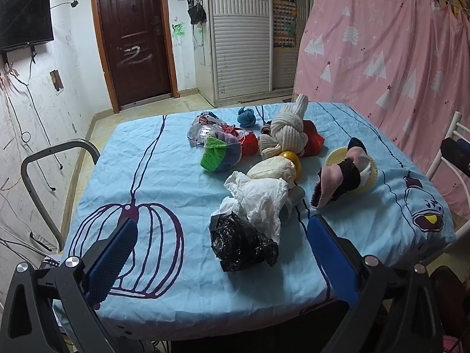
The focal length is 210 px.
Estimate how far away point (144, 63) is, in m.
2.262
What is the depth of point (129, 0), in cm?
172.2
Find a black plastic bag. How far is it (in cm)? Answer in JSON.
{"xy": [238, 245], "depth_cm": 14.5}
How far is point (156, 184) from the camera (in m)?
0.265
